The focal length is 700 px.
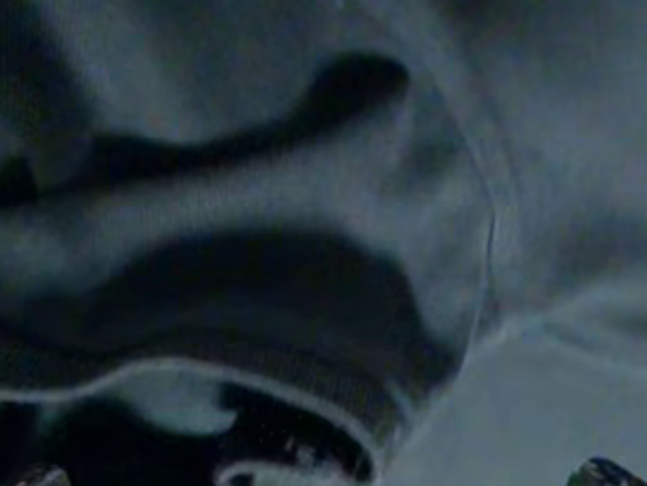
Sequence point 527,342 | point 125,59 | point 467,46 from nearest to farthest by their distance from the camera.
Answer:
point 125,59 → point 467,46 → point 527,342

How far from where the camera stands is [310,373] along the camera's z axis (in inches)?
5.83

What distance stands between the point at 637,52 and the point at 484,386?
0.323 ft

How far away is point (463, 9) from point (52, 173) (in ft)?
0.302

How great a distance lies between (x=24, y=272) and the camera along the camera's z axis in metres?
0.133

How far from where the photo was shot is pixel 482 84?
162 mm

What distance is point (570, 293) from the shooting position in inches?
7.65

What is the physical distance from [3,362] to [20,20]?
0.061 metres

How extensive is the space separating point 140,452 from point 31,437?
0.025 meters

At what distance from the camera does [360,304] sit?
164 millimetres

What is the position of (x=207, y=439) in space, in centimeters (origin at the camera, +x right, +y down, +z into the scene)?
(-2.9, 4.8, 17.1)

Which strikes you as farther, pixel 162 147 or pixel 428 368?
pixel 428 368

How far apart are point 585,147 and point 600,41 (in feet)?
0.086

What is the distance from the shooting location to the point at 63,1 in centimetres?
12.3

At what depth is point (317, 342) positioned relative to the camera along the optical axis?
0.156 m

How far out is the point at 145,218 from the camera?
14.1cm

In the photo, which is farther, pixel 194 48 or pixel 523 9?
pixel 523 9

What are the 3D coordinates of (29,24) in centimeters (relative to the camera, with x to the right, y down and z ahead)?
(-5.2, -3.8, 12.2)

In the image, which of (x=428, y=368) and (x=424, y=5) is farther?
(x=428, y=368)

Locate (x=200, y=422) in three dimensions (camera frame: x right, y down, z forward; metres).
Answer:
(-0.030, 0.044, 0.169)

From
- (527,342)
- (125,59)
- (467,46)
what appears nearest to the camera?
(125,59)

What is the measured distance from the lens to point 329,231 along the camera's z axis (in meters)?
0.158

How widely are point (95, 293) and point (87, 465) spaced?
47mm
